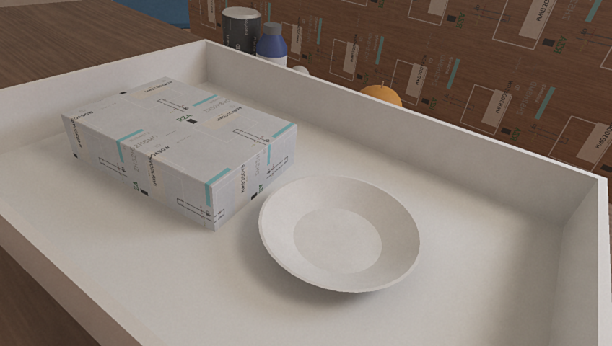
Operator: need distance the plate at (341, 233) to the point at (360, 78)
No need to be exact.
Robot: 695 mm
Operator: Answer this for the image: the box at (183, 147) closer to the camera than the point at (229, 14)? True or false?
Robot: True
Operator: Which one is deeper in the image, the point at (464, 133) or the plate at (341, 233)?
Robot: The point at (464, 133)
Operator: Which of the point at (255, 206) and the point at (400, 130) is at the front, depth-wise?
Robot: The point at (255, 206)
Operator: Range to the point at (368, 14)? No need to be exact.
Robot: 897 mm
Operator: Between the point at (360, 78) and the point at (92, 219), which is at greater depth?
Robot: The point at (360, 78)
